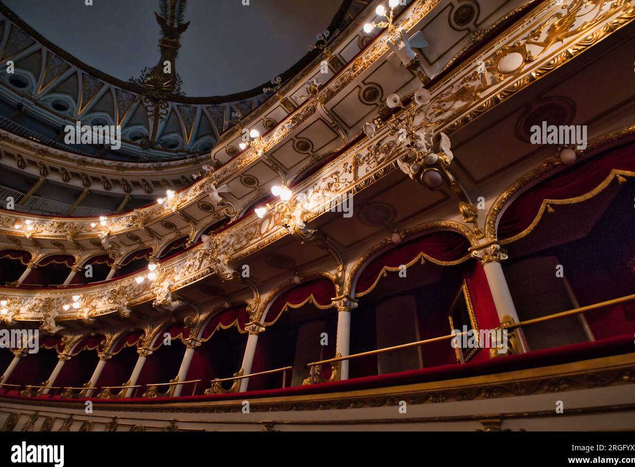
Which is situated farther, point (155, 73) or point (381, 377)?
point (155, 73)

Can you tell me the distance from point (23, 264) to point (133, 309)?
890 cm

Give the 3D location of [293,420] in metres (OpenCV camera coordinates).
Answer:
(-0.29, 2.24, 3.68)

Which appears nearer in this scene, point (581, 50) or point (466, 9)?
point (581, 50)

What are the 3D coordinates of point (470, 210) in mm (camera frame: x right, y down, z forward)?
(2099, -316, 4096)

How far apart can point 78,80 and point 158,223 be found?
14582 millimetres

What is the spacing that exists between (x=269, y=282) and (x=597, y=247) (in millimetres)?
5793

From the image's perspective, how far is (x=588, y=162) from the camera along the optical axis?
3.51m

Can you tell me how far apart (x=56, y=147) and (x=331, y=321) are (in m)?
18.2

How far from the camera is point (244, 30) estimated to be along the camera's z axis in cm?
1659

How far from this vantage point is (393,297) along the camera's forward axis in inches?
246

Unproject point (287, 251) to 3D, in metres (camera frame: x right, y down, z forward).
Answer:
(-0.58, 0.35, 6.01)

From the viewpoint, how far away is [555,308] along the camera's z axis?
4.40 m

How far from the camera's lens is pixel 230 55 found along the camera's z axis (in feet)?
58.2

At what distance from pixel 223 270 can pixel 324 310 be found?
248cm

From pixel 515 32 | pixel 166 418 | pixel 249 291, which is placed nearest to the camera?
pixel 515 32

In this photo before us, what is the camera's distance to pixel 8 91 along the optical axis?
56.0 feet

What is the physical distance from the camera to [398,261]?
4915mm

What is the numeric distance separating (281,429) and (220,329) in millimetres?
4405

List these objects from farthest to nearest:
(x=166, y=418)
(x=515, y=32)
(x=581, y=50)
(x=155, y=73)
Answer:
(x=155, y=73), (x=166, y=418), (x=515, y=32), (x=581, y=50)

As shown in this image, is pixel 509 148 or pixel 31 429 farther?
pixel 31 429

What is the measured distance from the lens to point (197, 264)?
24.4ft

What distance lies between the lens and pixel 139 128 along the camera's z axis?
20.7m
